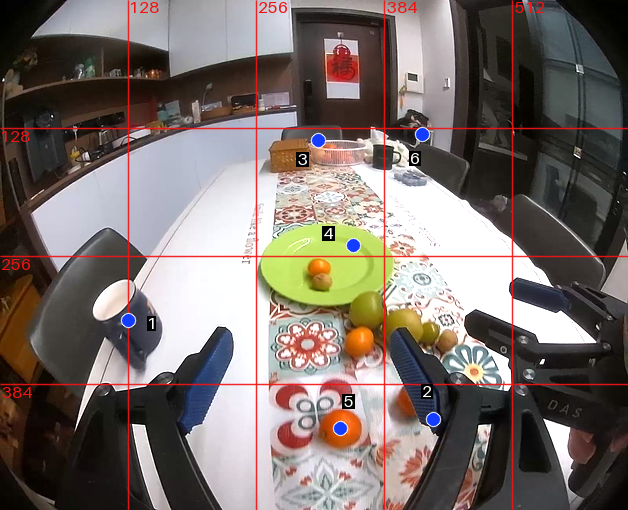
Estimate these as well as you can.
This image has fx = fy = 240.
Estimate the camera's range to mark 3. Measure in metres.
1.273 metres

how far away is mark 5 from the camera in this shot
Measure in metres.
0.178 metres

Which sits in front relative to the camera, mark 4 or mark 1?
mark 1

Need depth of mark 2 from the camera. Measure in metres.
0.061 metres

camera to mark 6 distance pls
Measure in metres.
1.819 metres

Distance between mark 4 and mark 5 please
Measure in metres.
0.335 metres

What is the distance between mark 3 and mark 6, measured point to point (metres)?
1.225 metres

